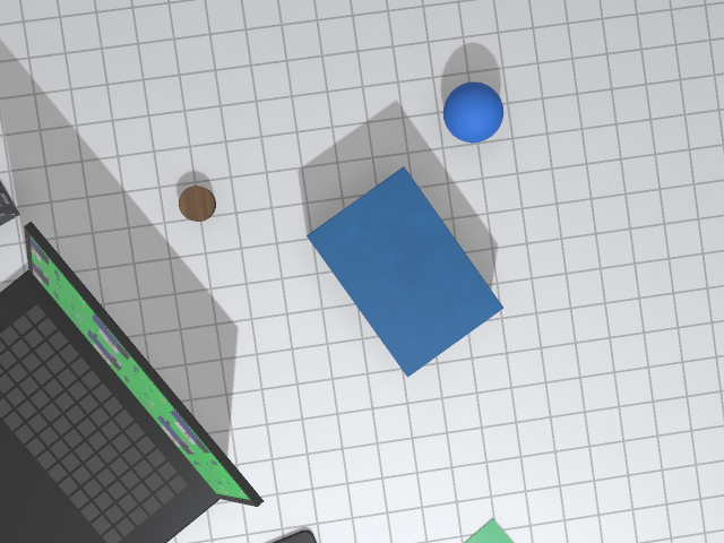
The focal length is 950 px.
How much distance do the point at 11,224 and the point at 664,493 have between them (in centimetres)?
81.0

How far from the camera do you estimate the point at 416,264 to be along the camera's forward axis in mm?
999

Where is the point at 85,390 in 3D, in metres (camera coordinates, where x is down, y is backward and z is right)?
(0.133, -1.056, -0.309)

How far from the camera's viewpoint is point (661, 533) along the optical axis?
1106 mm

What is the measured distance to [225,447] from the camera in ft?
3.539

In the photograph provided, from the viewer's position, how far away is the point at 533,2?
1.082 m

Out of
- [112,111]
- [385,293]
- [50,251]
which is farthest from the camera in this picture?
[112,111]

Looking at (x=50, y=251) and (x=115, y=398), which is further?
(x=115, y=398)

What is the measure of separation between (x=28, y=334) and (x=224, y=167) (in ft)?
0.936

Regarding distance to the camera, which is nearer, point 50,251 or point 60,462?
point 50,251

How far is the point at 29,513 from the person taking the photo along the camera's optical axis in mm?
1058

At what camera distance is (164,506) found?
3.494 ft

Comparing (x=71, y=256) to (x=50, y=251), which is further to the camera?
(x=71, y=256)

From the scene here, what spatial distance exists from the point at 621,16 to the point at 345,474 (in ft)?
2.016

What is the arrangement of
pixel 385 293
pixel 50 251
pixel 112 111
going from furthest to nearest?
pixel 112 111 → pixel 385 293 → pixel 50 251

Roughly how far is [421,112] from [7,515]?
0.649 m

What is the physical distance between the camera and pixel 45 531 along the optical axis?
105.9cm

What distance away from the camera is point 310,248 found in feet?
3.535

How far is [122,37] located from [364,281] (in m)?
0.389

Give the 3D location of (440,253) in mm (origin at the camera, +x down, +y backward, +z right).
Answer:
(-19, -1000, 83)

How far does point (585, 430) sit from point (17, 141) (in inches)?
28.54

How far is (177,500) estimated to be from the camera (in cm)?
106.5

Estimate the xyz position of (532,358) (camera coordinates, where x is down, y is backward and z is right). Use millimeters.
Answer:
(100, -1093, 197)
